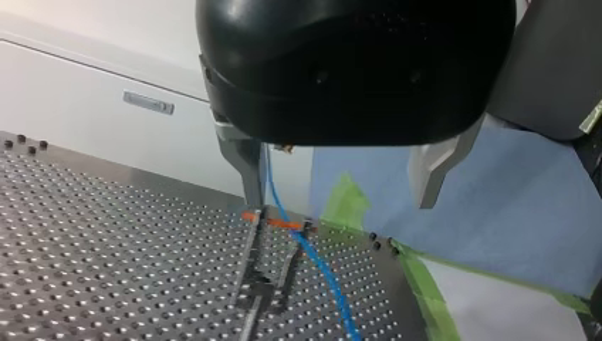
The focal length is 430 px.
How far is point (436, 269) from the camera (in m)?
0.645
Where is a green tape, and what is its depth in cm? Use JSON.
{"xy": [348, 205], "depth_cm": 68.8}
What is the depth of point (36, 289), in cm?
35.9
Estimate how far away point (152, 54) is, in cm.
120.0
